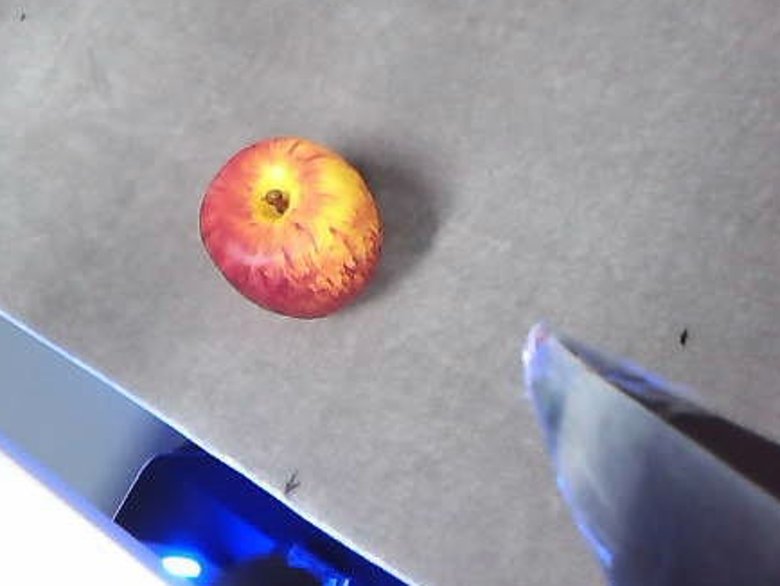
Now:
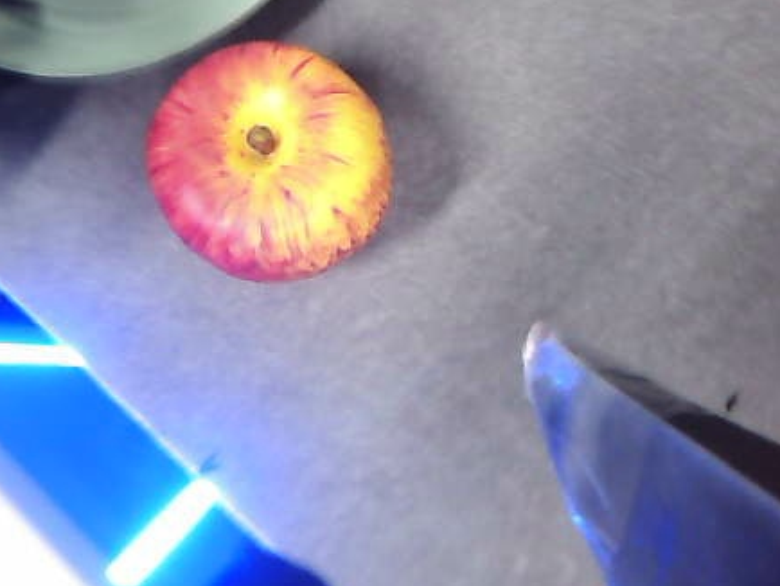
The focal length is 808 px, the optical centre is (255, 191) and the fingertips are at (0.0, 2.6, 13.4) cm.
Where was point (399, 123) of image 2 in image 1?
[386, 193]
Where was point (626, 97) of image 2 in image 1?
[543, 138]
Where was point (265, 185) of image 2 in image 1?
[282, 225]
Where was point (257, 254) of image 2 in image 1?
[285, 272]
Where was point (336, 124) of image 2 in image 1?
[324, 175]
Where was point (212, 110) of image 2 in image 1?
[240, 186]
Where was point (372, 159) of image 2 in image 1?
[354, 194]
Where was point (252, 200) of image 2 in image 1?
[274, 236]
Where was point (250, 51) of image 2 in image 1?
[259, 145]
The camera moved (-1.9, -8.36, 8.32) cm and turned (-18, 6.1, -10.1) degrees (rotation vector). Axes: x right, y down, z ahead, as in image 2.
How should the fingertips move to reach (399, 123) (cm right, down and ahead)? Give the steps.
Same point in image 1: (386, 193)
Lens distortion: small
Without the rotation = (386, 193) rotated by (18, -6.1, 10.1) degrees = (323, -50)
Shift in y = -50 − 123 = -173 px
Pixels from centre = -50 − 191 = -241 px
Depth = (focal length × move down − pixels from centre × move ahead) ÷ shift = (808 × (-8.36) − (-241) × 8.32) ÷ (-173) = (-6754.88 − (-2005.12)) ÷ (-173) = -4749.76 ÷ (-173) = 27.5 cm
Right of the camera = (x − centre x) × depth ÷ focal length = (399 − 255) × 27.5 ÷ 808 = 4.9 cm
Down from the camera = (y − centre y) × depth ÷ focal length = (123 − 191) × 27.5 ÷ 808 = -2.3 cm
From the fingertips = (right, down, depth) − fingertips = (4.9, -2.3, 27.5) − (0.0, 2.6, 13.4) = (4.9, -4.9, 14.1) cm
Is that point where the fingertips would close? no
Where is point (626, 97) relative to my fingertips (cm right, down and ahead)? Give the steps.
Same point in image 1: (543, 138)
Lens distortion: small
Without the rotation = (543, 138) rotated by (18, -6.1, 10.1) degrees = (491, -76)
Shift in y = -76 − 97 = -173 px
Pixels from centre = -76 − 191 = -267 px
Depth = (focal length × move down − pixels from centre × move ahead) ÷ shift = (808 × (-8.36) − (-267) × 8.32) ÷ (-173) = (-6754.88 − (-2221.44)) ÷ (-173) = -4533.44 ÷ (-173) = 26.2 cm
Right of the camera = (x − centre x) × depth ÷ focal length = (626 − 255) × 26.2 ÷ 808 = 12.0 cm
Down from the camera = (y − centre y) × depth ÷ focal length = (97 − 191) × 26.2 ÷ 808 = -3.0 cm
From the fingertips = (right, down, depth) − fingertips = (12.0, -3.0, 26.2) − (0.0, 2.6, 13.4) = (12.0, -5.6, 12.8) cm
Is that point where the fingertips would close? no
